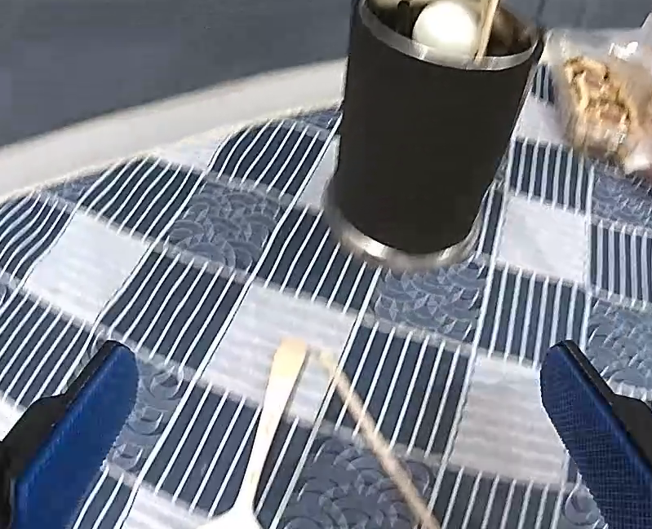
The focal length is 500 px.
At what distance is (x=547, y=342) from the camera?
310 millimetres

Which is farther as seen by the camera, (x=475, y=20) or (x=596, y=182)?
(x=596, y=182)

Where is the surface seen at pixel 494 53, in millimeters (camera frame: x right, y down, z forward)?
(103, -126, 273)

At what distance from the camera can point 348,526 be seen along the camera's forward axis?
9.58 inches

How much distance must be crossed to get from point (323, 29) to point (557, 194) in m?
0.254

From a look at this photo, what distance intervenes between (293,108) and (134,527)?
0.354 metres

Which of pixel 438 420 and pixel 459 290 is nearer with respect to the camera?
pixel 438 420

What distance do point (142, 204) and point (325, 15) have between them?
229 millimetres

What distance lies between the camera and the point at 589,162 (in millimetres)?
409

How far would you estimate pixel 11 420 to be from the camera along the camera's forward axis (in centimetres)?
25.7

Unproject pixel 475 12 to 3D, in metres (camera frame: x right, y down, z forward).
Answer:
(0.092, -0.152, 0.269)

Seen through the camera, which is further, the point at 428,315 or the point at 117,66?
the point at 117,66

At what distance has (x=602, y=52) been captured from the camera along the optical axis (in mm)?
448

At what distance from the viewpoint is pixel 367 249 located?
33.6 cm

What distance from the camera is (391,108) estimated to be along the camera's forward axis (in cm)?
24.4

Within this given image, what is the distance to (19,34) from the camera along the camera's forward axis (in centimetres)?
30.3

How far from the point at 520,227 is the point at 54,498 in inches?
14.12
